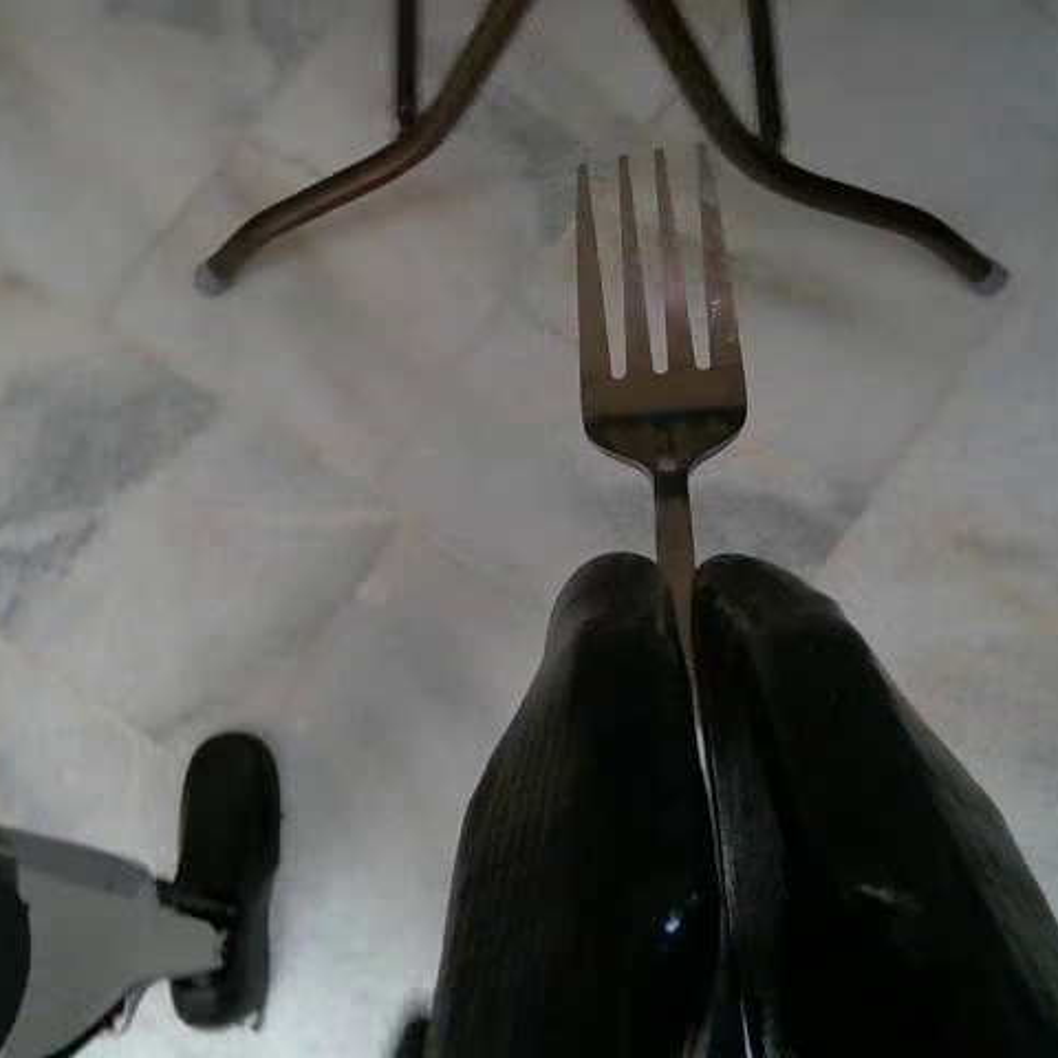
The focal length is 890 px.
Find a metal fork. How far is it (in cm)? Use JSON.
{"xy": [660, 419], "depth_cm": 12.1}
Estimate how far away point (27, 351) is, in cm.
71.6
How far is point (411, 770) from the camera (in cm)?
63.6
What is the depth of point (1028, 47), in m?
0.807
